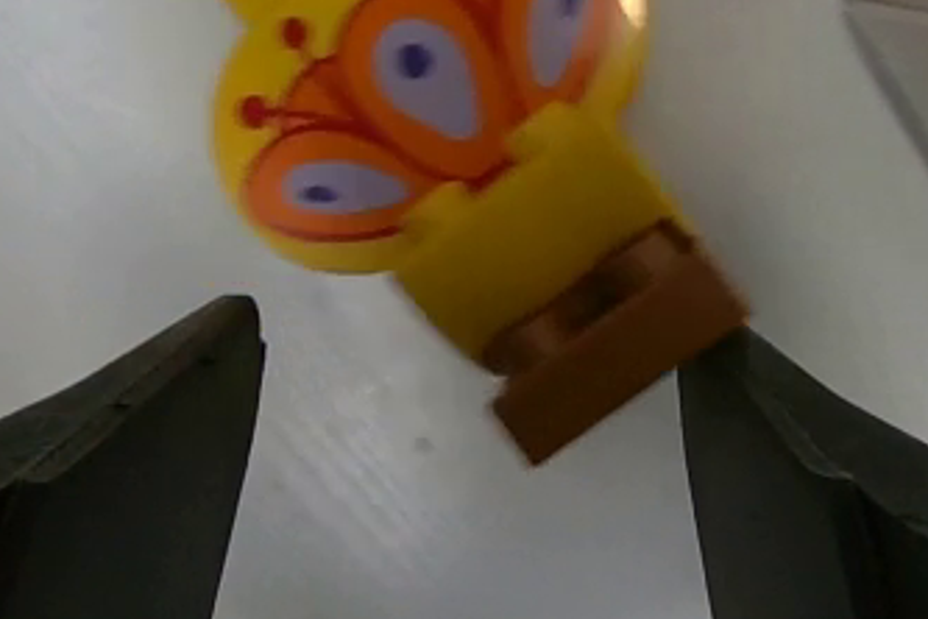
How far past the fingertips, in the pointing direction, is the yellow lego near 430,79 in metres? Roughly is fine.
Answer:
0.02 metres
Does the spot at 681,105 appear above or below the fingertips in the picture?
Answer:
above
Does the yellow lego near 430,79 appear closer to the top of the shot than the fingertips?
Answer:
yes
